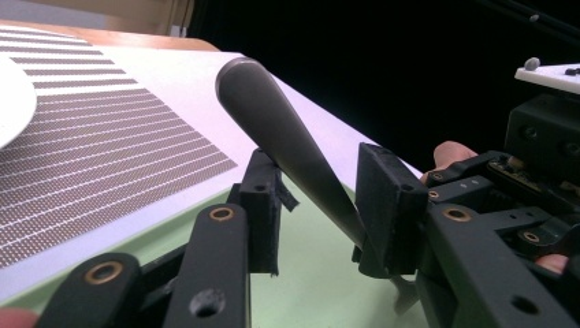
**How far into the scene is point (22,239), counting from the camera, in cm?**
About 16.3 cm.

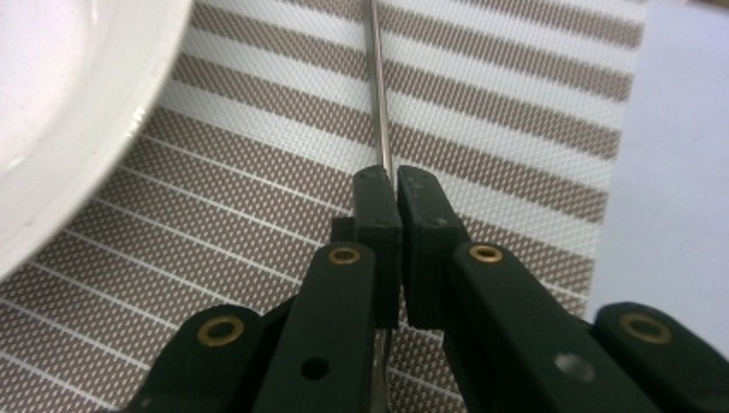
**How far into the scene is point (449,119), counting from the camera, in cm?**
About 12.6 cm.

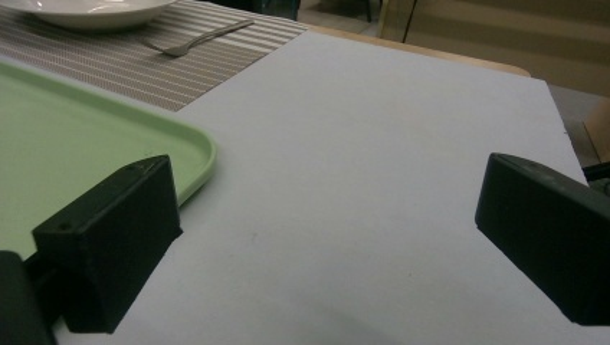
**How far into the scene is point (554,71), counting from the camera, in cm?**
About 127.9 cm.

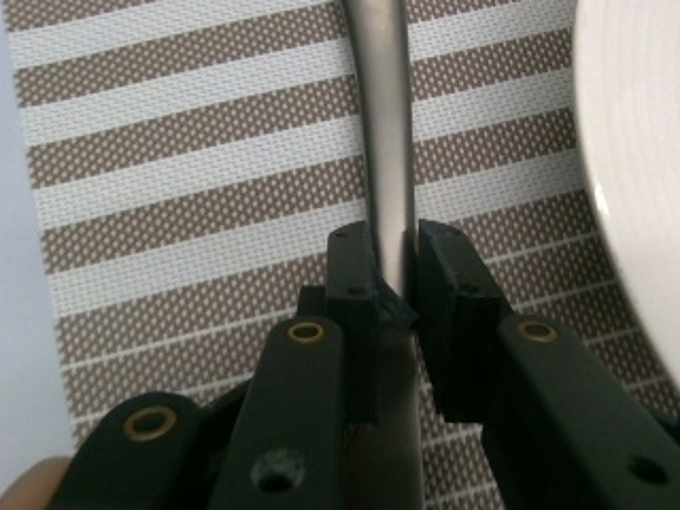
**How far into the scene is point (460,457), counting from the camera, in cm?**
About 10.7 cm.

